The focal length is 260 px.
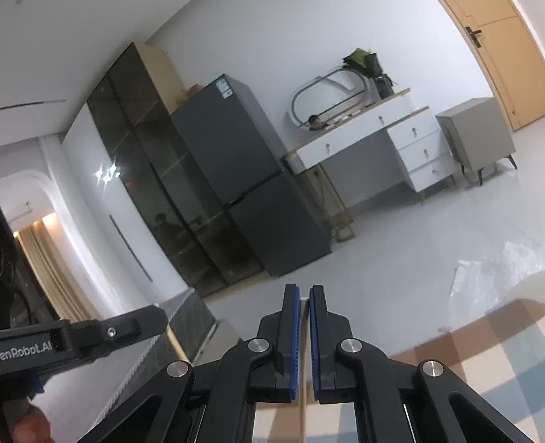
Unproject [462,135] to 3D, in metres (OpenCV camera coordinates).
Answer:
(1.066, -0.502, 1.158)

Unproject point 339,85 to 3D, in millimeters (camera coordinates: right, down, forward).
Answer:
(490, -1049, 1790)

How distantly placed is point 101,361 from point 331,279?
51.39 inches

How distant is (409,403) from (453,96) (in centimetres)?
233.4

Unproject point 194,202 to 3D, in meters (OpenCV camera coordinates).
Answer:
(-0.600, -0.148, 1.955)

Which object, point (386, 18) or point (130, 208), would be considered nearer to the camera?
point (386, 18)

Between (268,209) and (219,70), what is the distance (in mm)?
1348

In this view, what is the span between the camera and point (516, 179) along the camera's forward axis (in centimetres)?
101.1

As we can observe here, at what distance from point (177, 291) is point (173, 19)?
265.9 cm

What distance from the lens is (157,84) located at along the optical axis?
1.757 meters

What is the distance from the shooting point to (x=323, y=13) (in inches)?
64.24

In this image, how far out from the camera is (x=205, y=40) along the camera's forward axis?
1935 millimetres

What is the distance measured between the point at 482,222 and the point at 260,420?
4.055ft

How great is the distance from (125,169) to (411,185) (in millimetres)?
2285

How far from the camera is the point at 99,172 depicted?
6.999 ft

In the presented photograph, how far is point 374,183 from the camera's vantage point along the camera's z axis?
2.054m

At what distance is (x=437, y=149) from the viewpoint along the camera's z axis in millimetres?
1406

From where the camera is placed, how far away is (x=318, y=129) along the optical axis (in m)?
1.927

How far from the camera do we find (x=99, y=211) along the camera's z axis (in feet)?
7.496

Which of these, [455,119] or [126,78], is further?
[126,78]

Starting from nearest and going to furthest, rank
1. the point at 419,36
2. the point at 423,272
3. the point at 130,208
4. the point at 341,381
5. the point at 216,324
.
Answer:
the point at 341,381
the point at 423,272
the point at 216,324
the point at 419,36
the point at 130,208

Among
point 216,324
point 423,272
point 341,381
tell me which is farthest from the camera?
point 216,324

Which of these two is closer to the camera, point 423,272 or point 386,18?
point 423,272
